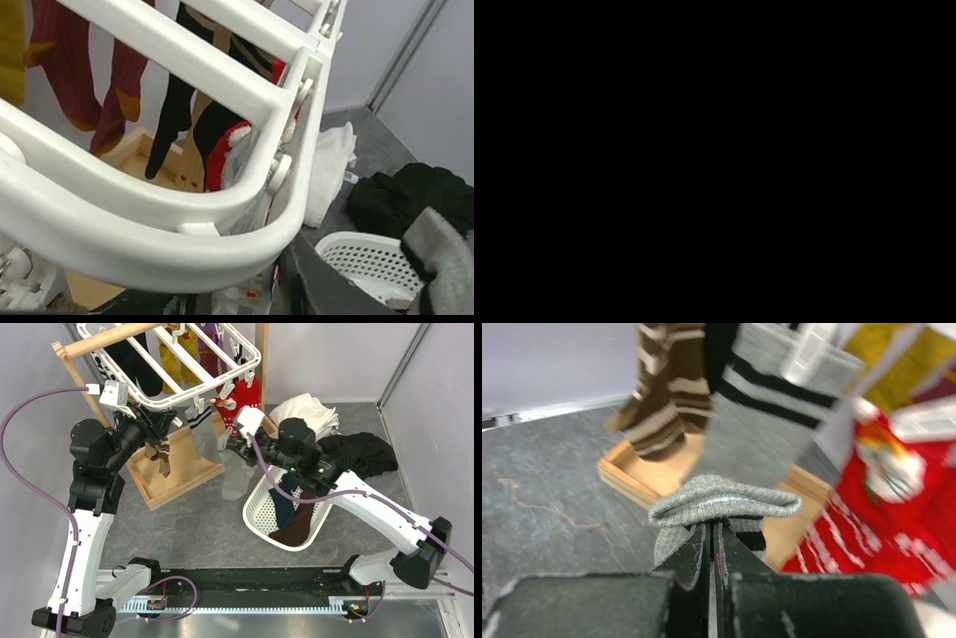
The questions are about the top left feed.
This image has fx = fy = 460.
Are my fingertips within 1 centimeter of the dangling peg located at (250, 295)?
no
